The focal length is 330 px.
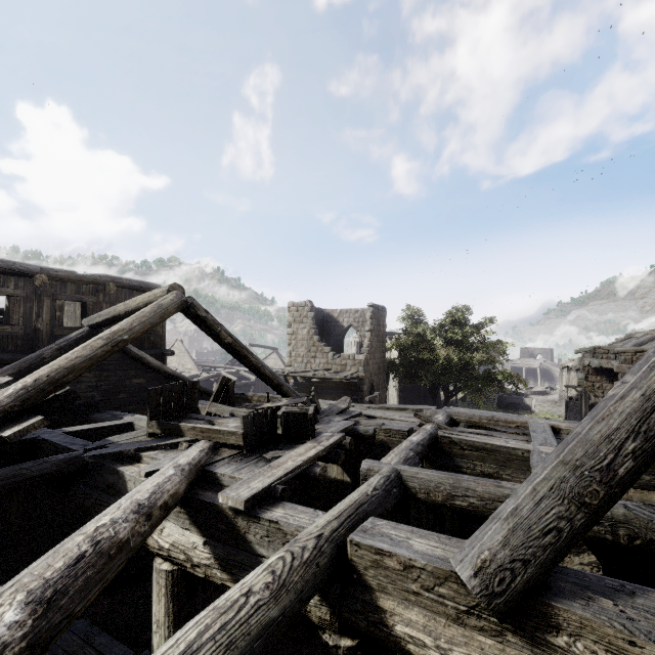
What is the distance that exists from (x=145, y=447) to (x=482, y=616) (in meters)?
4.87

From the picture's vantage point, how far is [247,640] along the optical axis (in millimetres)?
1960

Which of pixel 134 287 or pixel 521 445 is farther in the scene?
pixel 134 287

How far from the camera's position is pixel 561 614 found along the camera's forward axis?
2.12 meters

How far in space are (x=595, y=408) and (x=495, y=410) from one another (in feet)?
149

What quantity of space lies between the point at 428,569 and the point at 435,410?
6.35 m

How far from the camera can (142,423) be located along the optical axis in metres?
7.93

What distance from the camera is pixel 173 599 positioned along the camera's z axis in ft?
12.9

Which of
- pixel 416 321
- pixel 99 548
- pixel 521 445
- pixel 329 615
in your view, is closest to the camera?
pixel 99 548

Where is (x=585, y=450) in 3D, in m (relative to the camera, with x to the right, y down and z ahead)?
(1.84, 0.88, 2.33)

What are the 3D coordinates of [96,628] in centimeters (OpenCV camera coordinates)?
(-579, 756, 821)

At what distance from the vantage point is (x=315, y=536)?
2.92 metres

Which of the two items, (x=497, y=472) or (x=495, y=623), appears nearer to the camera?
(x=495, y=623)

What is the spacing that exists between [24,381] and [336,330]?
2460 centimetres

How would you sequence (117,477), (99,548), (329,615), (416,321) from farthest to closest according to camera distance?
(416,321) > (117,477) > (329,615) > (99,548)

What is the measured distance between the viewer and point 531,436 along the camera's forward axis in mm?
6383

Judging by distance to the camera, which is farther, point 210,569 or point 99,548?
point 210,569

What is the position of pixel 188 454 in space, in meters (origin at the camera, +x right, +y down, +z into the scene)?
(-1.83, 1.69, 4.33)

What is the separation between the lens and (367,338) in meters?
23.1

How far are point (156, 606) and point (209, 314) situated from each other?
17.6ft

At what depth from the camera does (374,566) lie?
282 centimetres

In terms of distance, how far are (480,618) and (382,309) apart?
964 inches

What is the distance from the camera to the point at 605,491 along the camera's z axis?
2203 millimetres
